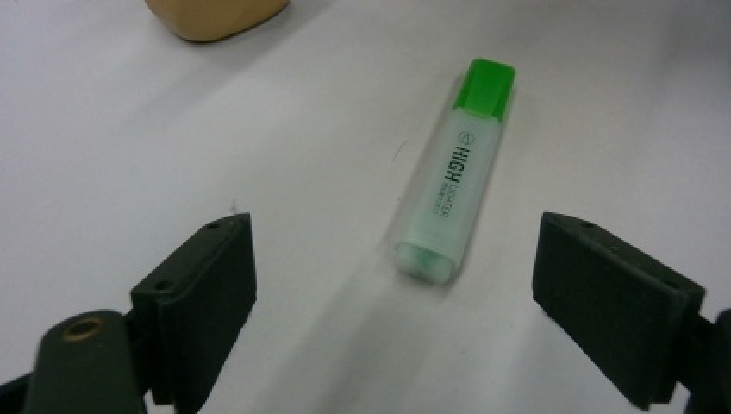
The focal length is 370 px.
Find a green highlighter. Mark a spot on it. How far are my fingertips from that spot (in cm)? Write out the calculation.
Where the fingertips would meet: at (399, 228), depth ≈ 11.2 cm
Green highlighter: at (452, 195), depth ≈ 14.5 cm
Forward = object depth − fingertip depth = 14.5 − 11.2 = 3.3 cm
Right of the fingertips ≈ 2.4 cm
Down from the fingertips ≈ -1.1 cm
Total distance = √(forward² + right² + down²) = √(3.3² + 2.4² + (-1.1)²) = 4.2 cm
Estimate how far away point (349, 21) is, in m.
0.229
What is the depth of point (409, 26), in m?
0.226
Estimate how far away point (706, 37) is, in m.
0.222
